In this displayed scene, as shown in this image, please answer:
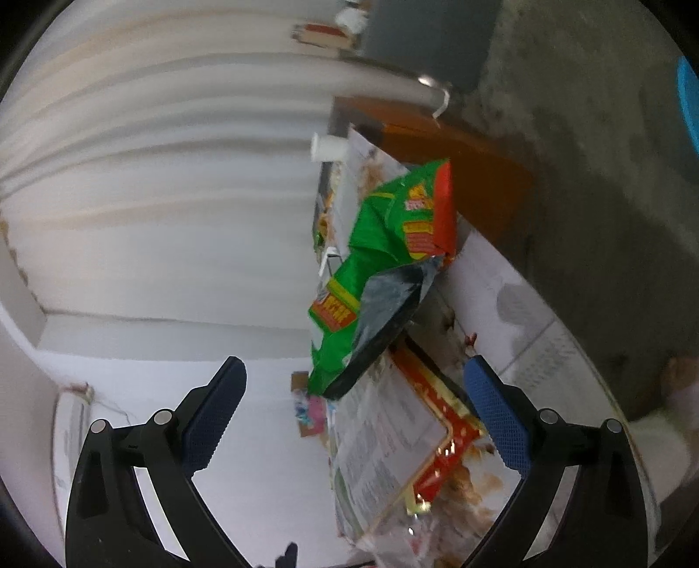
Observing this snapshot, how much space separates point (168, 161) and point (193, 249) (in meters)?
0.432

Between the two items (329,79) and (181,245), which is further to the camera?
(181,245)

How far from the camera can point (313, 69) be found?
68.2 centimetres

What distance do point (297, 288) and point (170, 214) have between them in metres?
0.752

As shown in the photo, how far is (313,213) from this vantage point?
112.0 cm

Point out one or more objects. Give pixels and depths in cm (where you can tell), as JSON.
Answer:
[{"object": "white paper cup", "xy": [330, 148], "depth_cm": 59.4}, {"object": "brown board", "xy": [472, 166]}]

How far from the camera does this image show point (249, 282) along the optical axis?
1.307 m

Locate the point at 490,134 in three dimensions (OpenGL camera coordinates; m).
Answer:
(0.425, 0.483, -0.651)

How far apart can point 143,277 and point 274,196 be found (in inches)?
31.51

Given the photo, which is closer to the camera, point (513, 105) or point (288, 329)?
point (513, 105)

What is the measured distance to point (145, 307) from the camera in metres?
1.190

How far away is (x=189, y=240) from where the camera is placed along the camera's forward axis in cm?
103.7

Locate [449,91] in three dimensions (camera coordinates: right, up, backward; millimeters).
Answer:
(332, 688, -698)

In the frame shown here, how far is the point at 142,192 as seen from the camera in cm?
80.9

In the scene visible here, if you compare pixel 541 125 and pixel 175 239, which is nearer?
pixel 541 125

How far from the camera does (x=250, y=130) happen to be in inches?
31.55

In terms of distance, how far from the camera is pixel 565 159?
1.455 ft

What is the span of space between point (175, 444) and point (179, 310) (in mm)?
1555
